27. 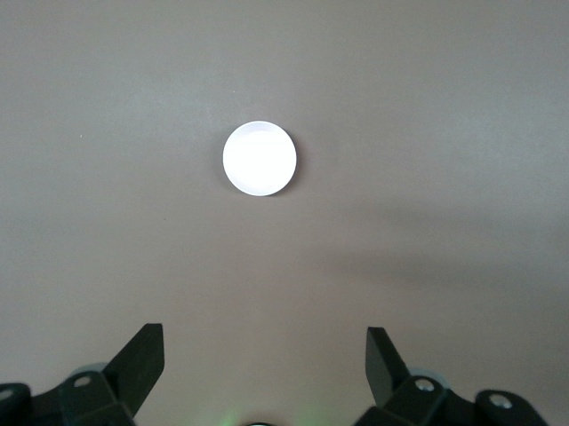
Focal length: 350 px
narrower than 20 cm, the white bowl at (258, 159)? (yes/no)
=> yes
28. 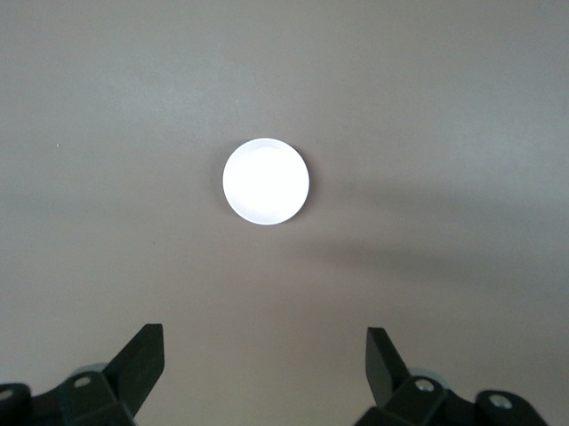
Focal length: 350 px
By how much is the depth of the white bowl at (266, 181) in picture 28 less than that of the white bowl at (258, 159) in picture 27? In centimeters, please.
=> 8.0 cm
